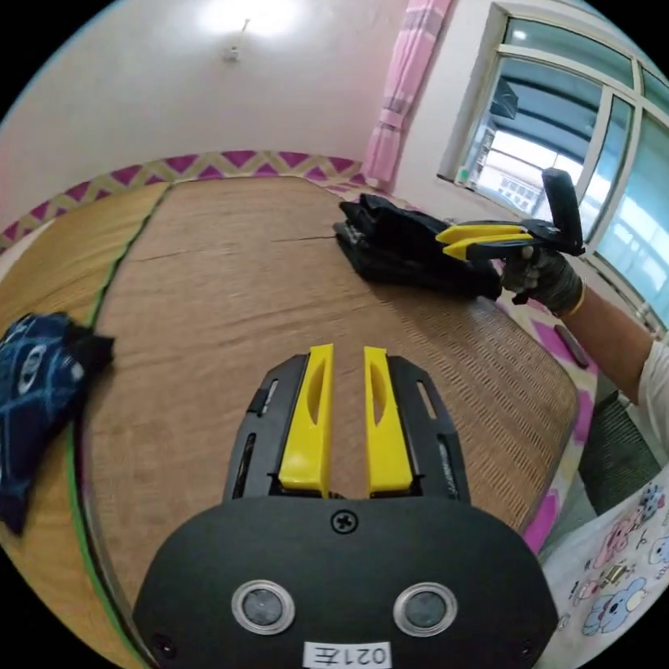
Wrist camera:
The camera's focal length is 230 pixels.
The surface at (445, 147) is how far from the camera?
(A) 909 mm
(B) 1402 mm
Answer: B
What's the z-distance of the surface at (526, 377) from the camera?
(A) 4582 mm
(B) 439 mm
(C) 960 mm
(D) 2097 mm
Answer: B
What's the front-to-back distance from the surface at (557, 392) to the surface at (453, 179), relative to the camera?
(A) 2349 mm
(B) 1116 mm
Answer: B
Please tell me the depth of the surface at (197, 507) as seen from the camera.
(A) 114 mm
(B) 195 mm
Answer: B
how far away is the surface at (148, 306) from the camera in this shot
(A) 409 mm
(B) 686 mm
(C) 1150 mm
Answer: A
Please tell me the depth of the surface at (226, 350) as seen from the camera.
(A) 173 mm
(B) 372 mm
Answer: B
